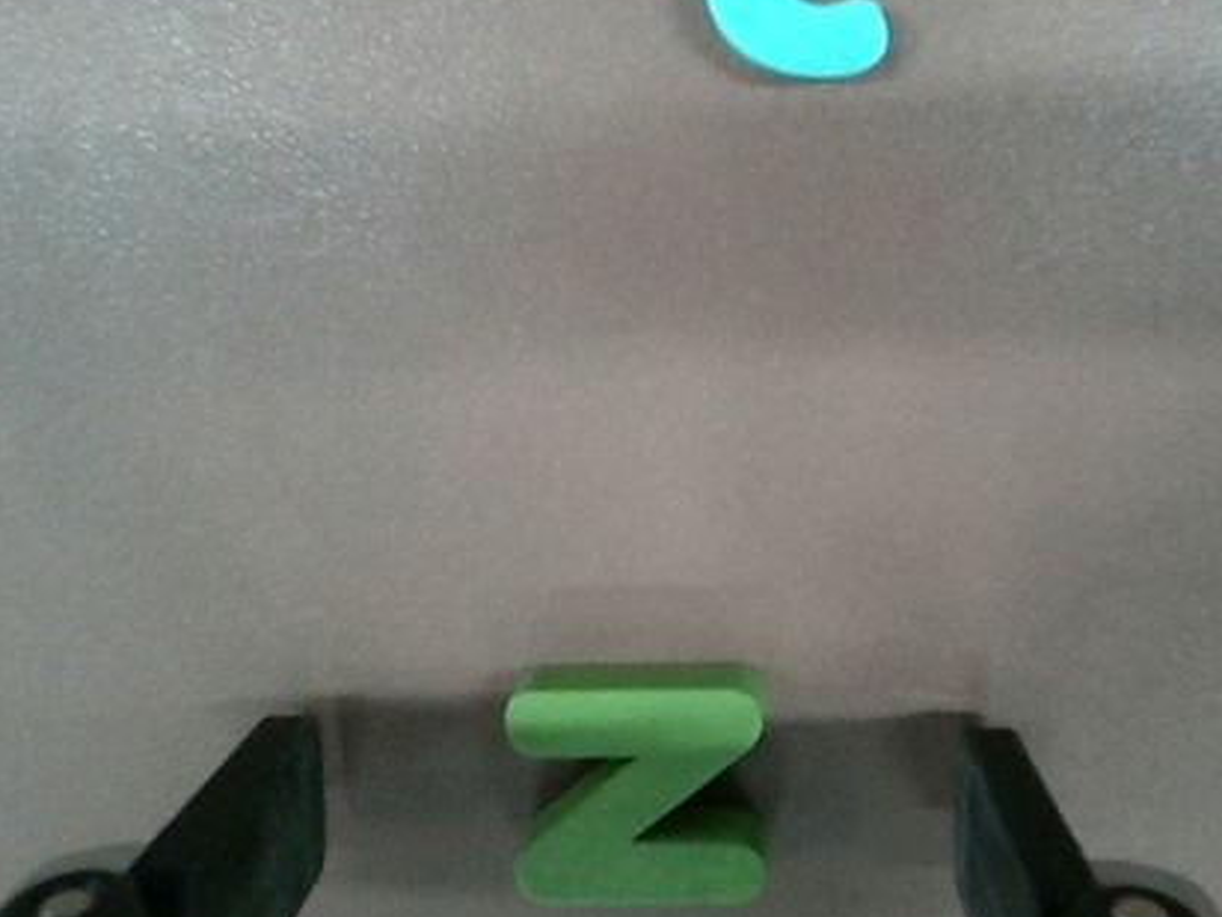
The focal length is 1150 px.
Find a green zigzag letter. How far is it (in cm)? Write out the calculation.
Position in the image: (621, 844)
Opposite edges: (634, 666), (634, 903)
Size in the image = 903 - 666 = 237 px
Actual size ~ 3.0 cm
Distance = focal length * actual size / size in the image = 1150 * 3.0 / 237 = 14.6 cm
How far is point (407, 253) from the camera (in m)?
0.139
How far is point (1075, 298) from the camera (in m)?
0.138
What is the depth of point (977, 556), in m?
0.144
